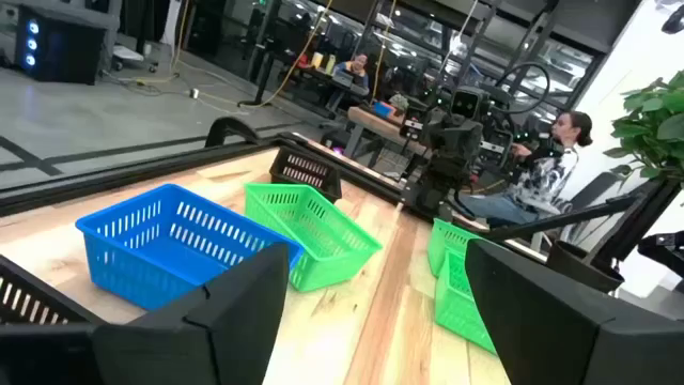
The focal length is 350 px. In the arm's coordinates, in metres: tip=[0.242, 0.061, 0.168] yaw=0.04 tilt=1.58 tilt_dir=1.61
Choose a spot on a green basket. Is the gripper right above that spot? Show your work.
Green basket: pixel (289, 208)
Where the gripper would land: below the image
Offset right in the image ~ -0.032 m
Offset up in the image ~ 0.348 m
Image right, in the arm's axes = (cos(yaw), sin(yaw)) = (cos(0.04), sin(0.04)) = (0.999, 0.040)
Image up, in the arm's axes = (-sin(yaw), cos(yaw)) = (-0.040, 0.999)
Move = offset right * image right + offset up * image up = -0.032 * (0.999, 0.040) + 0.348 * (-0.040, 0.999) = (-0.046, 0.346) m
Target = tip + move = (0.242, 0.061) + (-0.046, 0.346) = (0.196, 0.407) m
Length of the move = sqrt((-0.046)**2 + 0.346**2) = 0.349 m
Lined up (within 0.02 m)? 0.349 >= 0.02, so no
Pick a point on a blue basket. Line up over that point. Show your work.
Blue basket: pixel (167, 240)
Where the gripper would land: below the image
Offset right in the image ~ -0.133 m
Offset up in the image ~ 0.218 m
Image right, in the arm's axes = (cos(yaw), sin(yaw)) = (cos(0.04), sin(0.04)) = (0.999, 0.040)
Image up, in the arm's axes = (-sin(yaw), cos(yaw)) = (-0.040, 0.999)
Move = offset right * image right + offset up * image up = -0.133 * (0.999, 0.040) + 0.218 * (-0.040, 0.999) = (-0.142, 0.212) m
Target = tip + move = (0.242, 0.061) + (-0.142, 0.212) = (0.100, 0.273) m
Length of the move = sqrt((-0.142)**2 + 0.212**2) = 0.255 m
Already lined up (within 0.02 m)? 0.255 >= 0.02, so no
